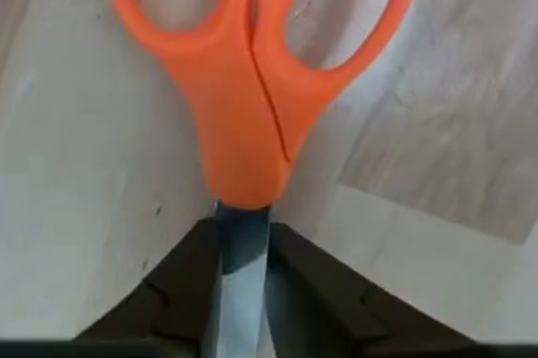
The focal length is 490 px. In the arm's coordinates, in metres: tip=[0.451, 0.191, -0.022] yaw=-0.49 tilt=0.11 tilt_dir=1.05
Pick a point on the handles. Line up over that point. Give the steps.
Handles: at (264, 26)
Going straight down, the gripper lands at: (245, 243)
Error right in the image ≈ 0.000 m
Error up in the image ≈ 0.047 m
Image right, in the arm's axes = (cos(yaw), sin(yaw)) = (cos(-0.49), sin(-0.49)) = (0.882, -0.471)
Image up, in the arm's axes = (-sin(yaw), cos(yaw)) = (0.471, 0.882)
Move = error right · image right + error up · image up = 0.000 · (0.882, -0.471) + 0.047 · (0.471, 0.882) = (0.022, 0.041) m
New position = tip + move = (0.451, 0.191) + (0.022, 0.041) = (0.473, 0.232) m
Distance to move = √(0.022² + 0.041²) = 0.047 m
Lined up to begin with (within 0.02 m)? 0.047 ≥ 0.02, so no
